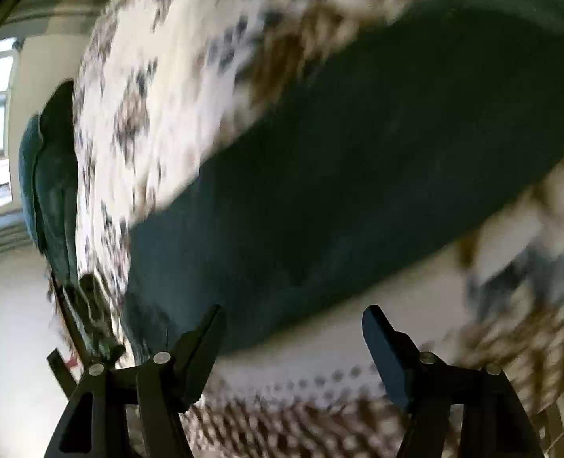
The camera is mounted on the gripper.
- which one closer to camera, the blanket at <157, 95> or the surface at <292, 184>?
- the surface at <292, 184>
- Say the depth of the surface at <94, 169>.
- 48.8 cm
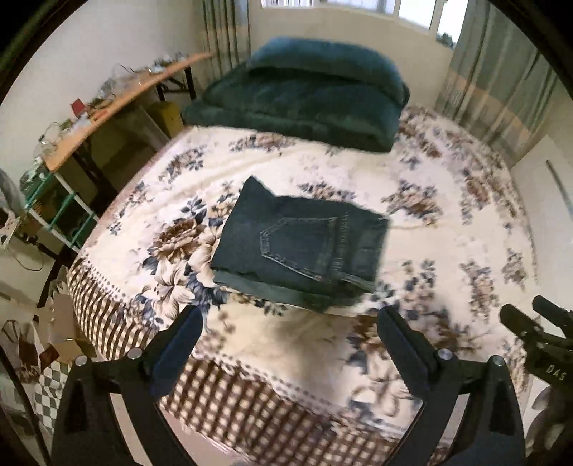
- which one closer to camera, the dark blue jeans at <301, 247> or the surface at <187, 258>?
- the dark blue jeans at <301, 247>
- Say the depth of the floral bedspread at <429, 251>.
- 54.5 cm
